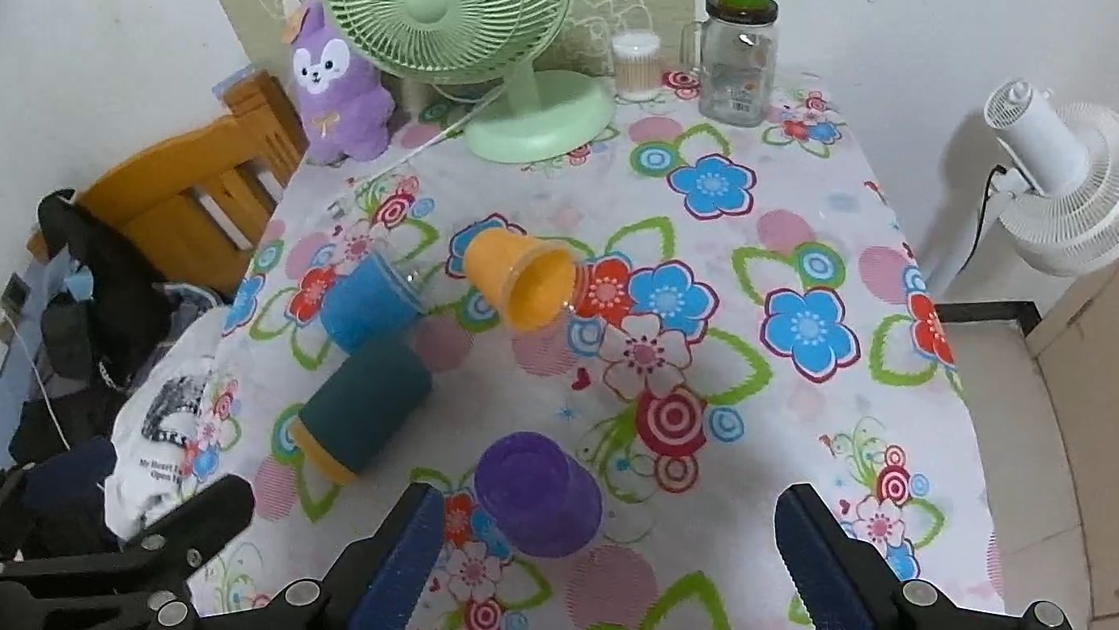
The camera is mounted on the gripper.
more distant of the orange cup @ x=512, y=262 / the purple cup @ x=539, y=496: the orange cup
line length the orange cup @ x=512, y=262 to the purple cup @ x=539, y=496: 16 cm
the orange cup @ x=512, y=262 width: 7 cm
